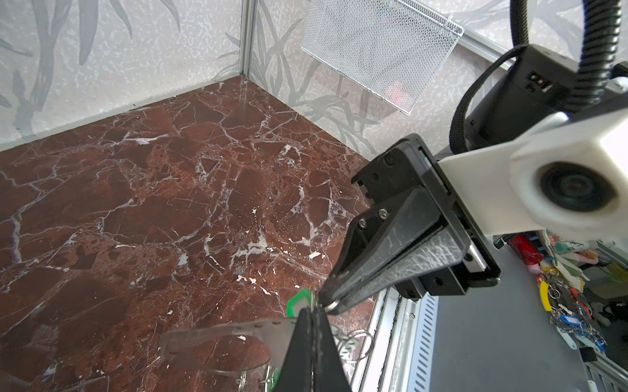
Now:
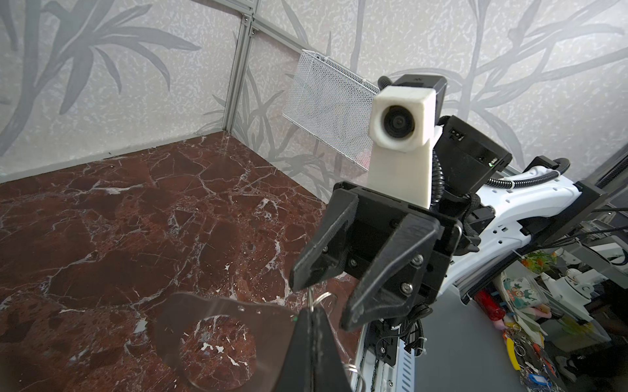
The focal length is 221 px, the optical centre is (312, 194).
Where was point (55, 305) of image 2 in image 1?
[111, 241]
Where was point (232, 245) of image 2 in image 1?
[257, 190]
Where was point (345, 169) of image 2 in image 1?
[371, 109]
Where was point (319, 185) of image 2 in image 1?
[344, 129]
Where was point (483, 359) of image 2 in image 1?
[512, 300]
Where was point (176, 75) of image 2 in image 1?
[184, 11]
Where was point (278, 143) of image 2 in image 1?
[298, 85]
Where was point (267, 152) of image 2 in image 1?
[287, 96]
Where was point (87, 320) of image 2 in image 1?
[138, 254]
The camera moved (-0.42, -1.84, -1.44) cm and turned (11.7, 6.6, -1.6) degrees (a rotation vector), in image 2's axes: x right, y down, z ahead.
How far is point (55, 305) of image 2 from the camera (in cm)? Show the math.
Match in image 1: (111, 241)
Lens distortion: small, but non-square pixels can throw off triangulation
Estimated depth ≈ 31.5 cm
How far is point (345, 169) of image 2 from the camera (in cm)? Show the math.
Match in image 1: (371, 109)
Lens distortion: small
With the camera's turn undone = (371, 109) rotated by (-11.7, -6.6, 1.6) degrees = (344, 160)
Parallax in y = 160 - 169 = -9 px, too small to triangulate
Estimated depth ≈ 78.2 cm
